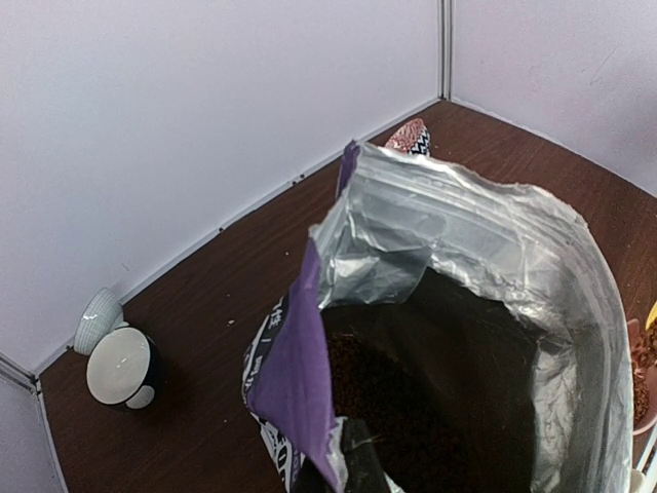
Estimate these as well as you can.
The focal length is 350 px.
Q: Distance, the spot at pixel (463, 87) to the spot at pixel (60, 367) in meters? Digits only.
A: 1.106
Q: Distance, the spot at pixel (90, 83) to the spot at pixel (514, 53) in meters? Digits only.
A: 0.839
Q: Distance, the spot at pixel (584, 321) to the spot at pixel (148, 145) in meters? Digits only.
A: 0.552
